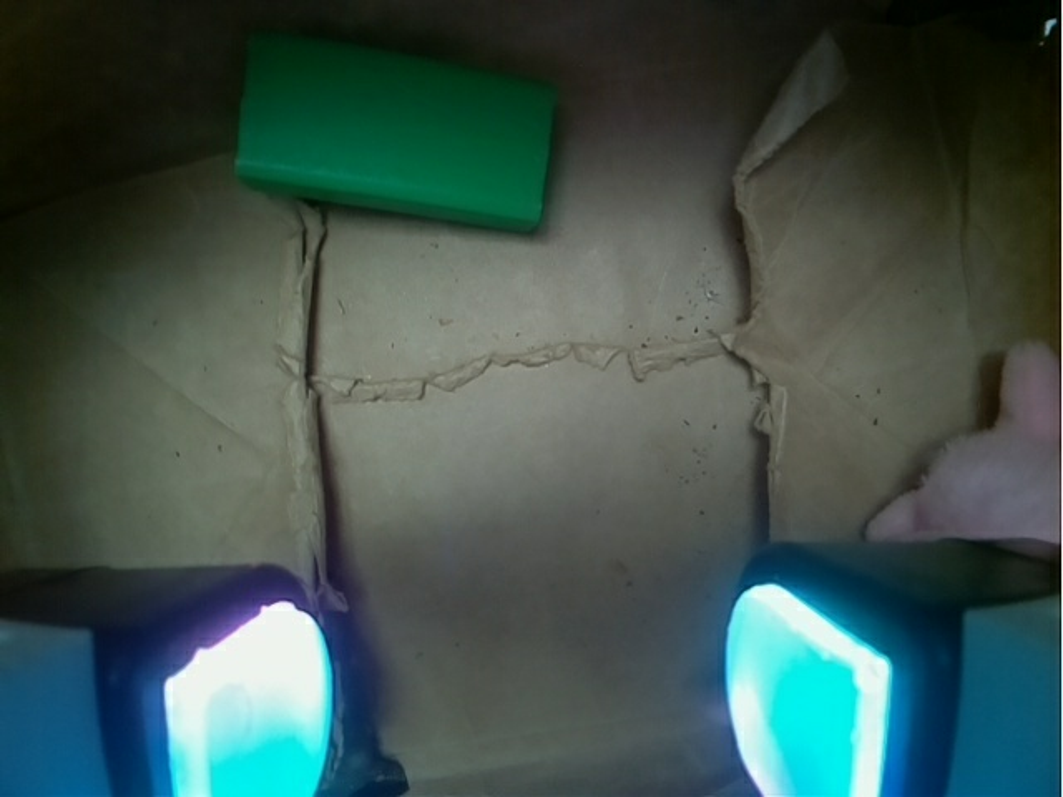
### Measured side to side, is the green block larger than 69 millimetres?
Nope.

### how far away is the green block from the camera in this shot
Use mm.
116 millimetres.

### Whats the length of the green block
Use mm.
67 millimetres.

